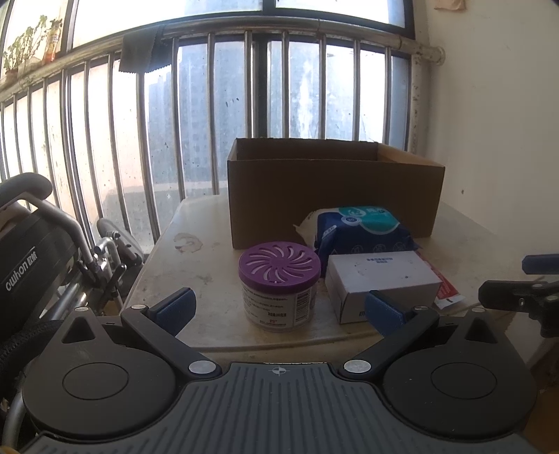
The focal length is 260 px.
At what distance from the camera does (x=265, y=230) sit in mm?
340

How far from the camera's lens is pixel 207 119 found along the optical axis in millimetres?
839

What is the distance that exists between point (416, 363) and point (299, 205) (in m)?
0.279

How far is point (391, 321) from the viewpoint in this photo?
10.6 cm

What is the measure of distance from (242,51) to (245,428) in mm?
999

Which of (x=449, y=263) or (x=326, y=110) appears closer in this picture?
(x=449, y=263)

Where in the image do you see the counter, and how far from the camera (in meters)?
(196, 279), 0.286 meters

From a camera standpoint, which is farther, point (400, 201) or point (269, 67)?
point (269, 67)

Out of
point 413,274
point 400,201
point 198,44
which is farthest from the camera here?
point 198,44

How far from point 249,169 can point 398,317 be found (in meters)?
0.249

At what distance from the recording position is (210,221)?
16.57 inches

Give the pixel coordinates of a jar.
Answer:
(280, 286)

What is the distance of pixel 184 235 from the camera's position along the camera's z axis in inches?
14.91

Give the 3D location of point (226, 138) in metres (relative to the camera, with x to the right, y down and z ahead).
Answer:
(-0.196, -0.343, 0.891)

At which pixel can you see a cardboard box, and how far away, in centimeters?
(335,196), 32.8 centimeters

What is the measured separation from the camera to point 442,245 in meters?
0.362

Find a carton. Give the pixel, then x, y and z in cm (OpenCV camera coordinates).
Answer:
(380, 279), at (9.1, 4.2, 22.8)

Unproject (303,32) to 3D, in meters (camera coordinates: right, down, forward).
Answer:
(0.074, -0.685, 0.699)

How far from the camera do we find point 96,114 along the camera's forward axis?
800 millimetres

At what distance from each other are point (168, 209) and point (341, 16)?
1.027 metres

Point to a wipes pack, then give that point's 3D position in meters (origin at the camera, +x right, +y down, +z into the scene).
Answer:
(363, 231), at (0.088, -0.004, 0.276)

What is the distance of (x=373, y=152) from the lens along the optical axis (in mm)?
516
